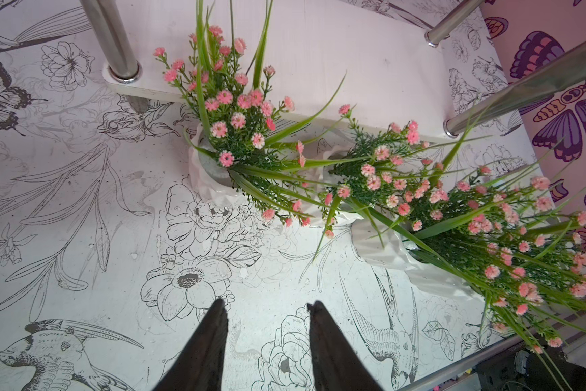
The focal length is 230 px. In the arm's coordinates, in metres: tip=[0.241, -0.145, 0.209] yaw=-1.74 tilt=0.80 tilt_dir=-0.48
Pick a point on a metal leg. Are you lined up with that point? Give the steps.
Metal leg: at (527, 92)
Spot straight below the gripper: (221, 275)
Error right in the picture ~ 0.335 m
Error up in the picture ~ 0.194 m
Picture right, in the arm's axes = (cos(yaw), sin(yaw)) = (cos(-1.74), sin(-1.74)) = (-0.168, -0.986)
Picture up, in the arm's axes = (-sin(yaw), cos(yaw)) = (0.986, -0.168)
Move = error right * picture right + error up * picture up = 0.335 * (-0.168, -0.986) + 0.194 * (0.986, -0.168) = (0.135, -0.363) m
Target = tip + move = (0.241, -0.145) + (0.135, -0.363) = (0.376, -0.508) m
Length of the move = sqrt(0.135**2 + (-0.363)**2) = 0.387 m
Lined up (within 0.02 m)? 0.387 >= 0.02, so no
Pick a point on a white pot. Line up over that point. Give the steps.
White pot: at (396, 253)
Spot straight below the gripper: (221, 275)
Error right in the picture ~ 0.199 m
Error up in the picture ~ 0.021 m
Picture right, in the arm's axes = (cos(yaw), sin(yaw)) = (cos(-1.74), sin(-1.74)) = (-0.168, -0.986)
Picture up, in the arm's axes = (-sin(yaw), cos(yaw)) = (0.986, -0.168)
Move = error right * picture right + error up * picture up = 0.199 * (-0.168, -0.986) + 0.021 * (0.986, -0.168) = (-0.013, -0.200) m
Target = tip + move = (0.241, -0.145) + (-0.013, -0.200) = (0.228, -0.345) m
Length of the move = sqrt((-0.013)**2 + (-0.200)**2) = 0.200 m
Lined up before moving (within 0.02 m)? 0.200 >= 0.02, so no
